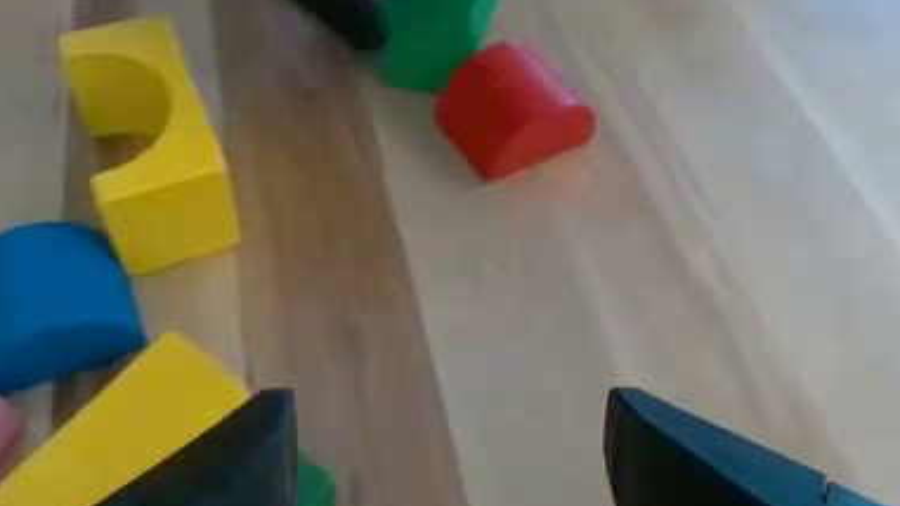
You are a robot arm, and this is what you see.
<question>Could you tell me the width of the red block at (x=511, y=117)?
A: 0.07 m
B: 0.03 m</question>
<answer>B</answer>
<question>What distance is there between the red block at (x=511, y=117) and the small green block at (x=438, y=10)?
A: 0.04 m
B: 0.13 m
C: 0.07 m
D: 0.02 m</question>
<answer>A</answer>
<question>For the red block at (x=511, y=117) and the blue rounded block at (x=46, y=289), which is farther from the camera?
A: the blue rounded block
B: the red block</question>
<answer>B</answer>
